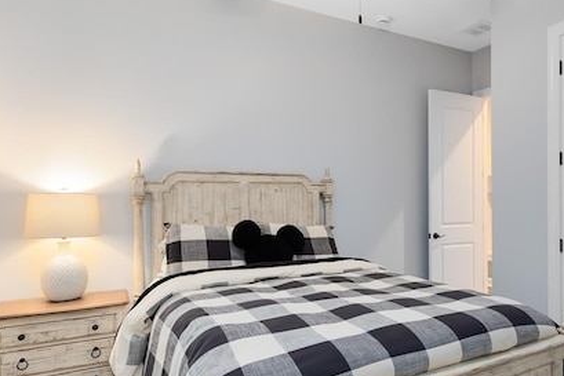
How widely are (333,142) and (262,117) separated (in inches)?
27.3

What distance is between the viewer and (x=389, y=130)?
13.3 feet

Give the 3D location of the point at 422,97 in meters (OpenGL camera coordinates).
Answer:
(1.44, 0.93, -4.21)

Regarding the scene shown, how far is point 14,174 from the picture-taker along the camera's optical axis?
2.83 meters

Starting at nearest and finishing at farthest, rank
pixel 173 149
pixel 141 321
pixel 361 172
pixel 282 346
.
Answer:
pixel 282 346 < pixel 141 321 < pixel 173 149 < pixel 361 172

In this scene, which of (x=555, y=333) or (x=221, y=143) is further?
(x=221, y=143)

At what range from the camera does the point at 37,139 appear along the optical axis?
2883 millimetres

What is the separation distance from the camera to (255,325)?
151 centimetres

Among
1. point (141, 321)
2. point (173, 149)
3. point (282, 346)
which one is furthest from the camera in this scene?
point (173, 149)

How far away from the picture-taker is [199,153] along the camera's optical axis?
3.30 metres

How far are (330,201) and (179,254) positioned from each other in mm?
1413

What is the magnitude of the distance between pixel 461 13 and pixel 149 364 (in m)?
3.56

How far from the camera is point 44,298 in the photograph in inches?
108

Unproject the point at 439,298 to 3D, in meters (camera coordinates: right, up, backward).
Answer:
(0.71, -0.50, -1.83)

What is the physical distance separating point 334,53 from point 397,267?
2090 mm

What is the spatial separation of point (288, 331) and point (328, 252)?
162 cm

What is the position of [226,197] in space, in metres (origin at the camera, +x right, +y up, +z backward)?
(-0.40, -0.08, -3.27)

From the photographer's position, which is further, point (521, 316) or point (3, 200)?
point (3, 200)

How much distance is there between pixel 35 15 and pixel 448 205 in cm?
362

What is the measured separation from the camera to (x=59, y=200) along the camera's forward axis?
261cm

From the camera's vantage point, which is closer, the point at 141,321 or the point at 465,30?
the point at 141,321

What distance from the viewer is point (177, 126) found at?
3.25 m

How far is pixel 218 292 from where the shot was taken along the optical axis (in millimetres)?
2144
